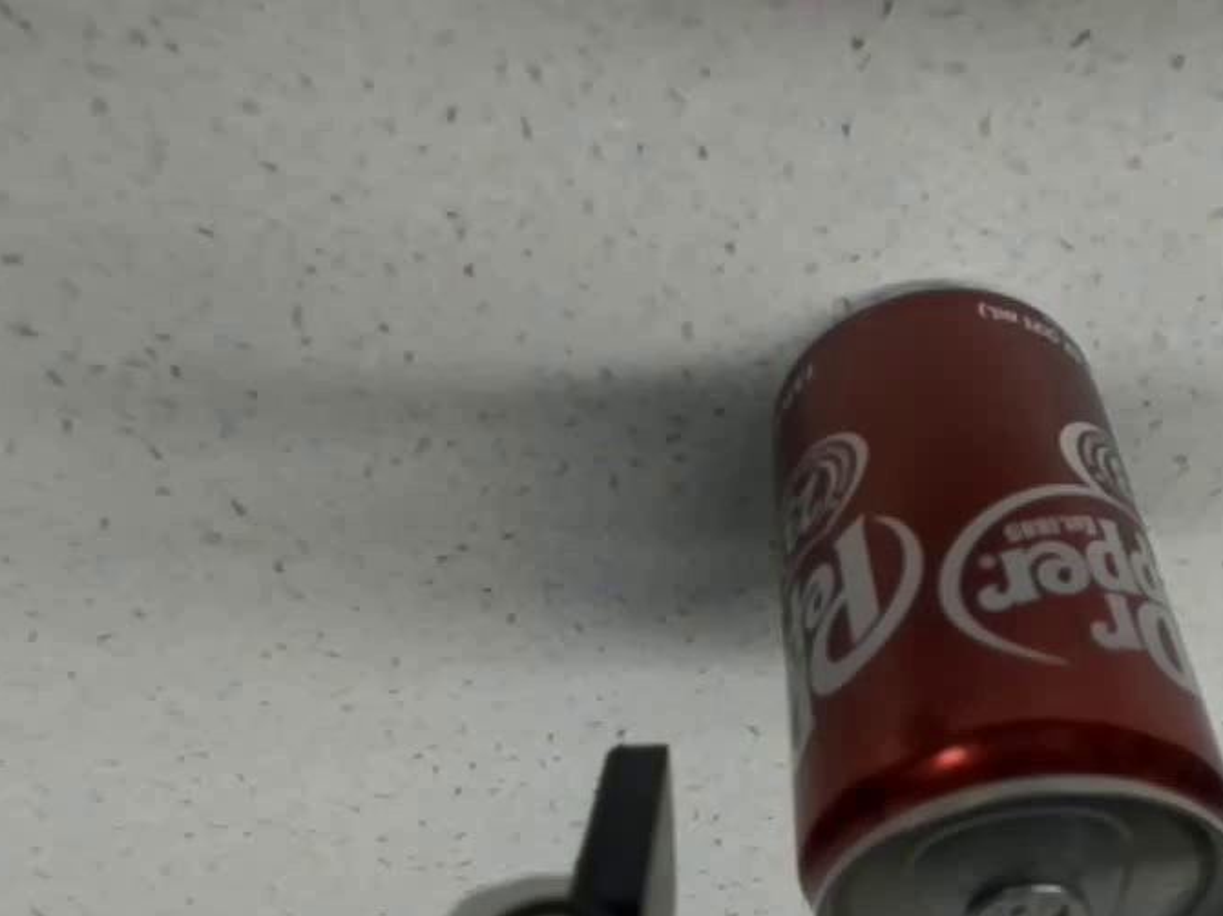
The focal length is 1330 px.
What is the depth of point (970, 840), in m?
0.159
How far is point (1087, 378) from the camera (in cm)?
21.6
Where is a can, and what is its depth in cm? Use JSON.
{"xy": [1015, 809], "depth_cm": 15.5}
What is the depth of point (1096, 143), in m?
0.204
